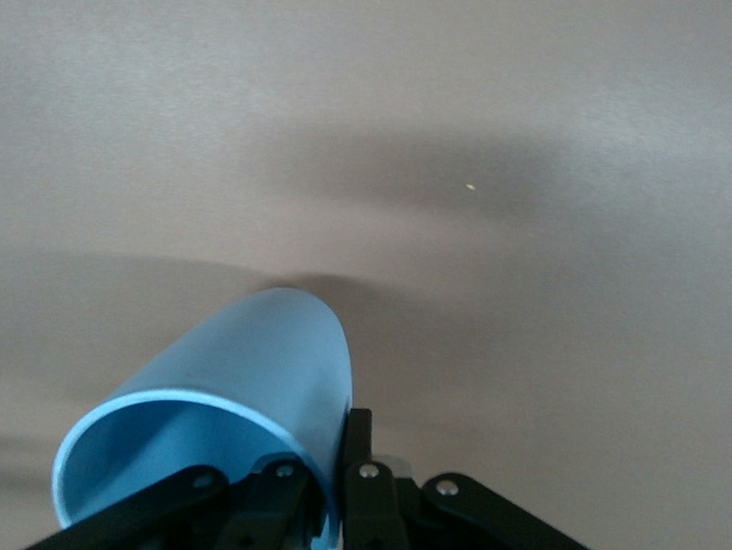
- Looking at this photo, what's the depth of the brown table @ 524,127? Use m. Format: JSON
- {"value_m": 0.221}
- Of the surface at 75,543 and the cup @ 240,381, which lies nearer to the camera? Format: JSON
- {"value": "surface at 75,543"}
- Give me the depth of the surface at 354,536. Use m. Format: JSON
- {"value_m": 0.087}
- Does the gap between the lens and the surface at 189,481 exceed 0.06 metres? Format: JSON
- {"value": true}
